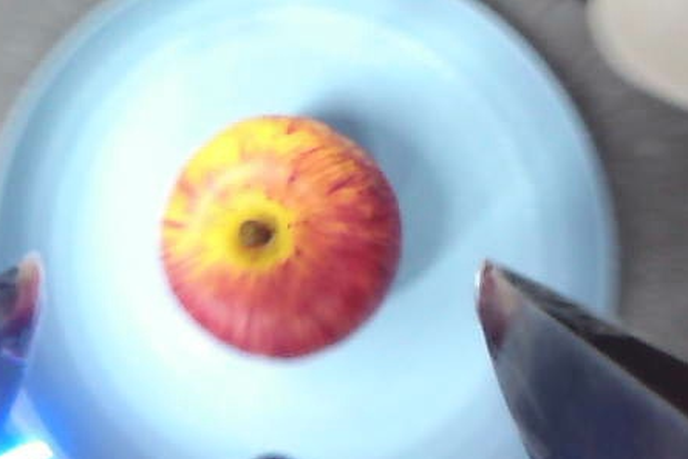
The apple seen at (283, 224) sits 1.5 inches from the gripper's fingertips.
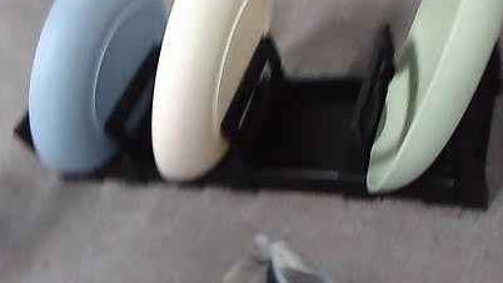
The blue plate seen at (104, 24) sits 12.7 inches from the gripper's fingertips.
